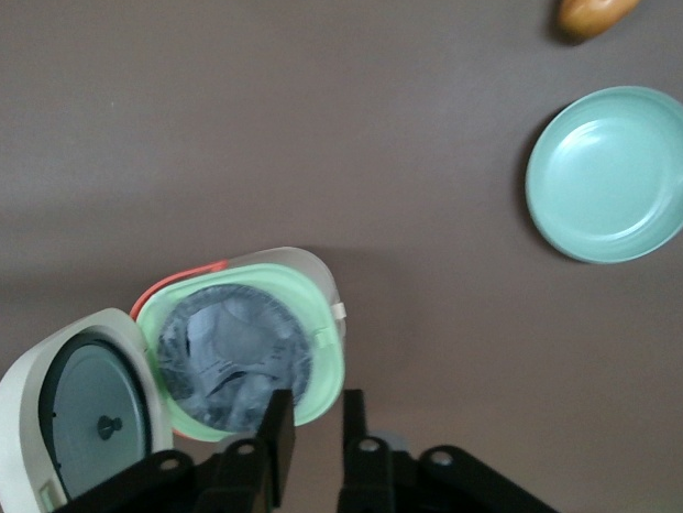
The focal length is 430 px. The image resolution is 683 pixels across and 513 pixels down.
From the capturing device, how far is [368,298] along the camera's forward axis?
1.775ft

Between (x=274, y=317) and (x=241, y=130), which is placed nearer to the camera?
(x=274, y=317)

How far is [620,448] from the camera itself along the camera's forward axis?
557mm

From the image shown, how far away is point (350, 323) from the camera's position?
1.796 feet

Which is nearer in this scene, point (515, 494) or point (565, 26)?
point (515, 494)

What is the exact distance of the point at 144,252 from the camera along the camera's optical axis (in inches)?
21.50

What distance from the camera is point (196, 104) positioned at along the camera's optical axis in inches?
20.18

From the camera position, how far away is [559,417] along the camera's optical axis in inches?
21.81

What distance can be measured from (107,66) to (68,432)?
425 mm

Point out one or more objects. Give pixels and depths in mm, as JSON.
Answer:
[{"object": "cooker", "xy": [321, 320], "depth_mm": 379}]

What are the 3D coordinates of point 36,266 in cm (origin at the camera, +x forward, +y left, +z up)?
(55.7, 40.0, -1.4)

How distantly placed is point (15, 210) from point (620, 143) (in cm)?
75.0

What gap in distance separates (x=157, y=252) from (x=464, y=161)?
40.1 cm

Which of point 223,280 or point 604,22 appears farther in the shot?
point 604,22

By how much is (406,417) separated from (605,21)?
517 mm

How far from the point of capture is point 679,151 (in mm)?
475

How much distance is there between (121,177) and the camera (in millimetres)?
532

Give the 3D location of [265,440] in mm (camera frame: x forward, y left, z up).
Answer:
(115, 21, -50)
